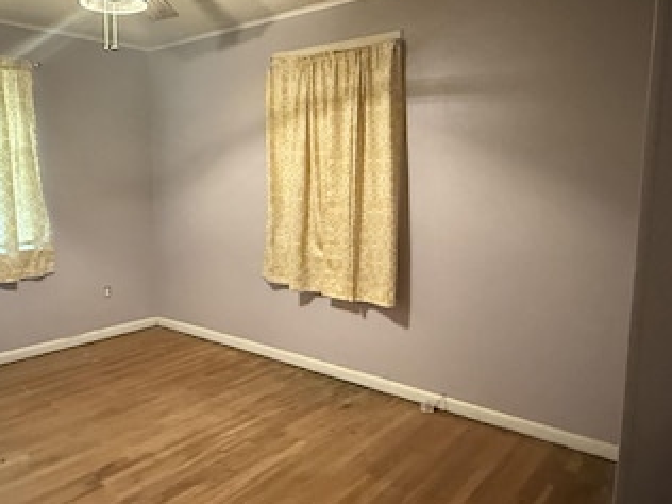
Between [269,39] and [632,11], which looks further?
[269,39]

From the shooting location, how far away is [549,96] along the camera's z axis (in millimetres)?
2705

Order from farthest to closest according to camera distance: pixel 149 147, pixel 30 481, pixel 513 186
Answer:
pixel 149 147, pixel 513 186, pixel 30 481

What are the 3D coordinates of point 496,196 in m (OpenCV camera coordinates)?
(0.83, -0.30, 2.90)

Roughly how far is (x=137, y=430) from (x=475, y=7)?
293 cm

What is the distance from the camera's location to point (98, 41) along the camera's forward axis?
12.6ft

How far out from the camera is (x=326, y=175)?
11.1 feet

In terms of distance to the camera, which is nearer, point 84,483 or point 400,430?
point 84,483

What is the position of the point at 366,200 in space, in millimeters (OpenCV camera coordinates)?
(152, -323, 3229)

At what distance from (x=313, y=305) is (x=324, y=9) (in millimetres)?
2001

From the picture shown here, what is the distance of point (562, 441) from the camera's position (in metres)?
2.85

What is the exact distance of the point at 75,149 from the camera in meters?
3.78

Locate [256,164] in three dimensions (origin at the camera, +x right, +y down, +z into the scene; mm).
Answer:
(-650, -670, 3805)

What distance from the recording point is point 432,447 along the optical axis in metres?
2.73

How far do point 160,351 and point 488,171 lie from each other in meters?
2.73

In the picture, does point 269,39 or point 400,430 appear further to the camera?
point 269,39

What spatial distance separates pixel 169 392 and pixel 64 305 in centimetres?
136

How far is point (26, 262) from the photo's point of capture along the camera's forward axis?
3497mm

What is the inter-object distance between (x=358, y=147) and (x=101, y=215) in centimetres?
230

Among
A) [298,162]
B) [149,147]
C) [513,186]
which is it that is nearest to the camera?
[513,186]

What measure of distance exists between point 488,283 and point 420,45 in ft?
4.65

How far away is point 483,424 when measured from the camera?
3032mm

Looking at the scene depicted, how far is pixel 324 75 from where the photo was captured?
10.8 feet
